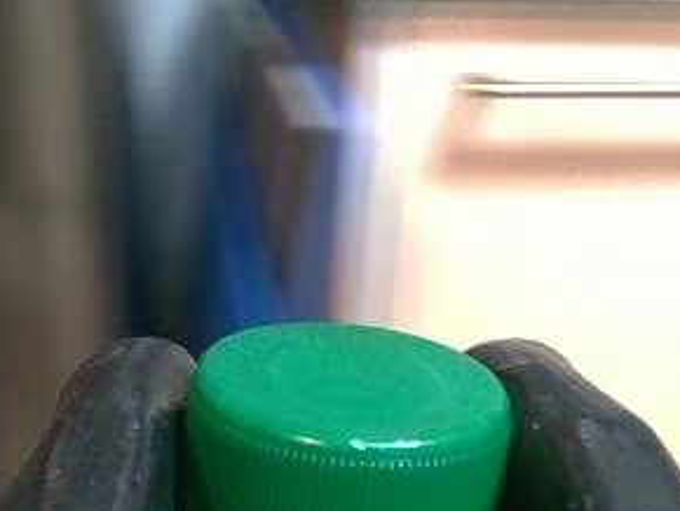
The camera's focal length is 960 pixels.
From where this photo was taken, how far away is the spot at (585, 101)?
1. 61 centimeters 2. 24 centimeters 3. 38 centimeters

1

need distance the spot at (585, 101) to the spot at (437, 176)
1. 10 centimeters 2. 5 centimeters

1

What's the z-distance of the spot at (596, 90) from the camera?
1. 13 centimeters 2. 27 centimeters 3. 131 centimeters 4. 60 centimeters

4

Depth reading at the spot at (425, 247)?
1. 64 centimeters 2. 176 centimeters 3. 38 centimeters 4. 106 centimeters

1

Depth of the spot at (657, 116) from the viewer?
1. 33 centimeters 2. 62 centimeters

2

Which one's further back, the spot at (437, 176) or the spot at (547, 383)?
1. the spot at (437, 176) 2. the spot at (547, 383)

1

